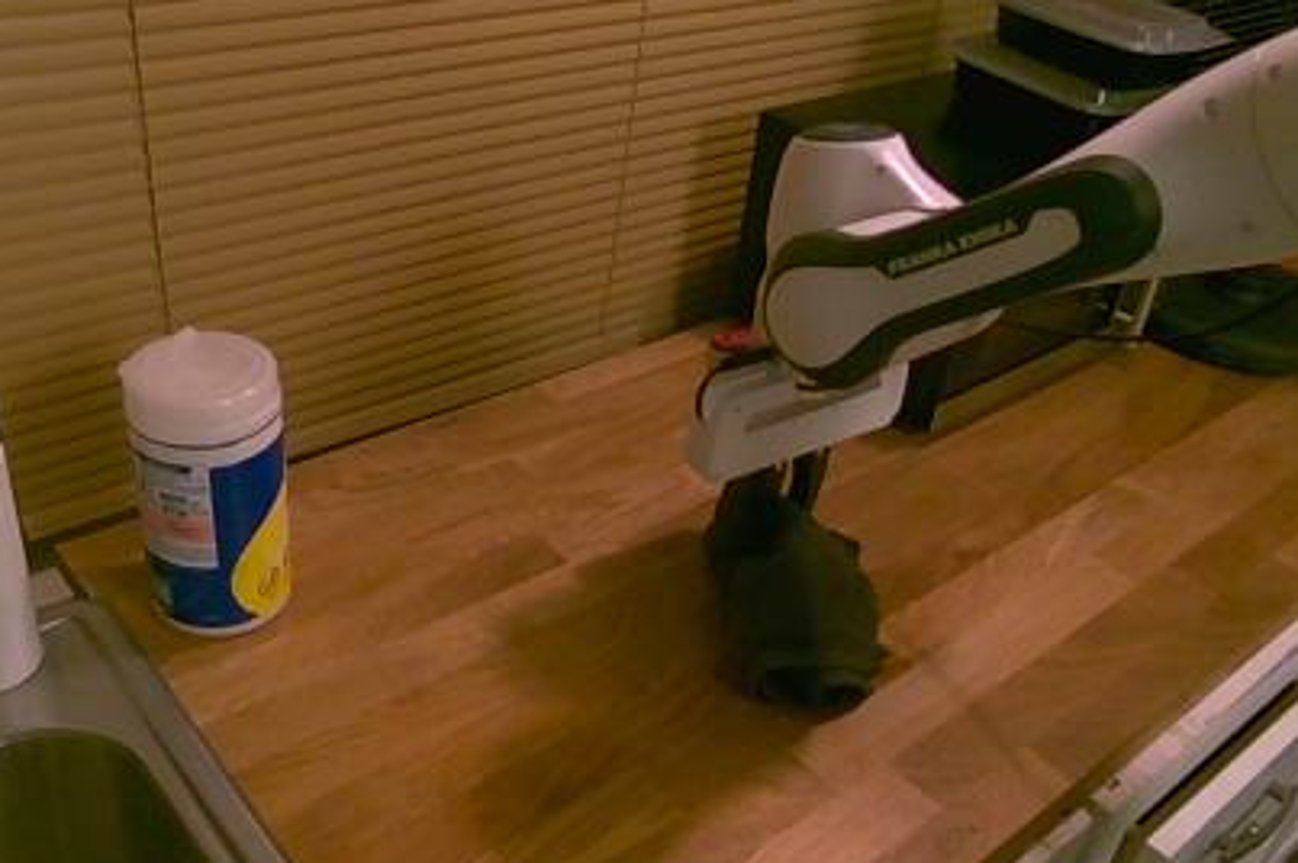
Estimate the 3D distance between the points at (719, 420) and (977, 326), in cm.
18.7
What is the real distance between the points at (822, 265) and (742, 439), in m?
0.202
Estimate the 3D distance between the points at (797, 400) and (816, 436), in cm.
4.3
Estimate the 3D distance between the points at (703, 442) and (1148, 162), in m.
0.374
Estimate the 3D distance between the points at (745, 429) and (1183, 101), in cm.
38.1
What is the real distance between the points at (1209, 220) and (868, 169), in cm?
24.9
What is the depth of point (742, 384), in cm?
92.8
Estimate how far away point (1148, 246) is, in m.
0.651
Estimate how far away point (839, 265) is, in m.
0.761
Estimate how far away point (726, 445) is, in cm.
93.4
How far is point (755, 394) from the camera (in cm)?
92.6
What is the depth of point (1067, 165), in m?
0.667
